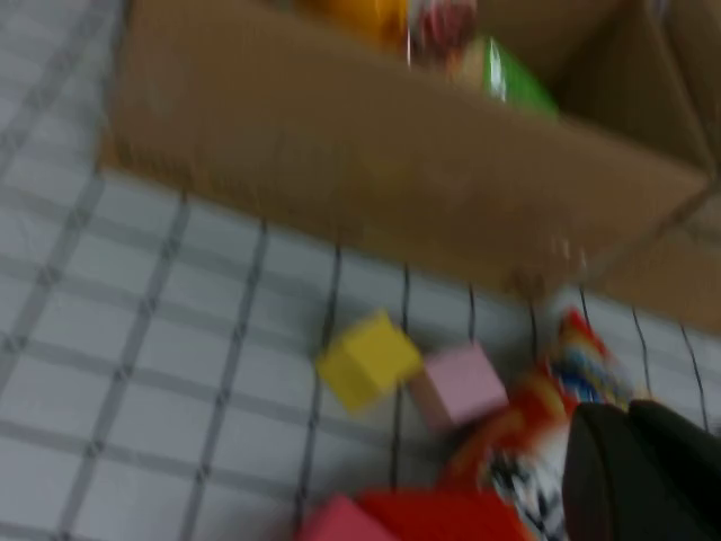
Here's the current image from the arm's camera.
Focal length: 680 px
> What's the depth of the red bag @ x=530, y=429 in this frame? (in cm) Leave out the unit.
36
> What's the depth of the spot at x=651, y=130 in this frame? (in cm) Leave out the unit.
44
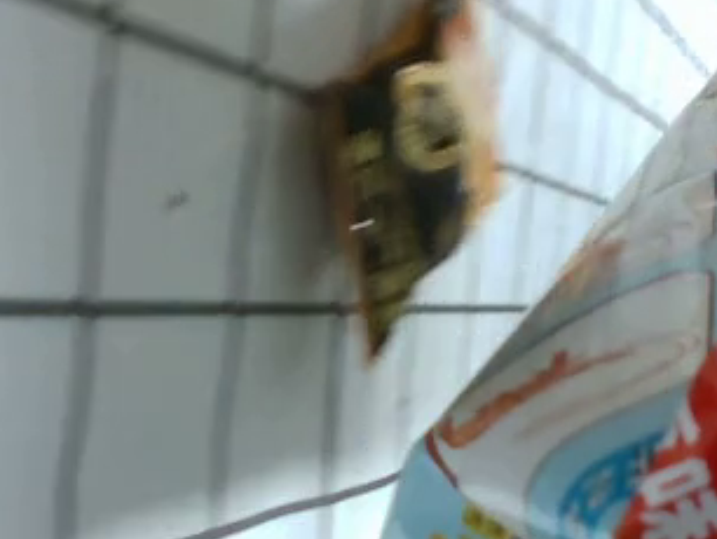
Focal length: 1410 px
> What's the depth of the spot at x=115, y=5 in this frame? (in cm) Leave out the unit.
24
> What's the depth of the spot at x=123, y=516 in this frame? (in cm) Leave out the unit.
25
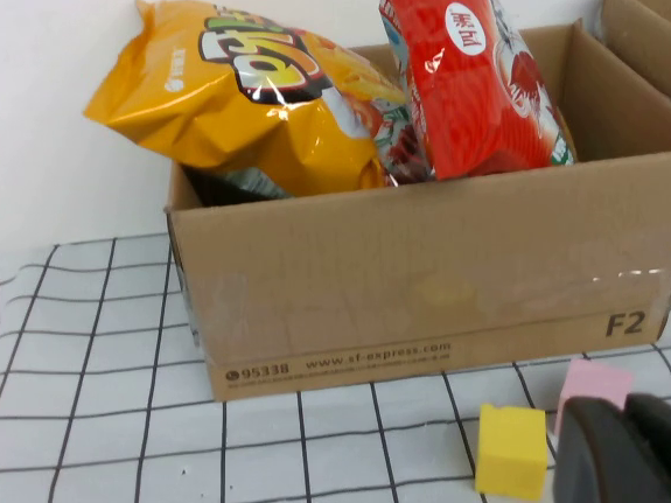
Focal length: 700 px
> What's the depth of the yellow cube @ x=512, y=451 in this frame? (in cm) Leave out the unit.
39
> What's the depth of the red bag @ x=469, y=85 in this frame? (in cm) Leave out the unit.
38
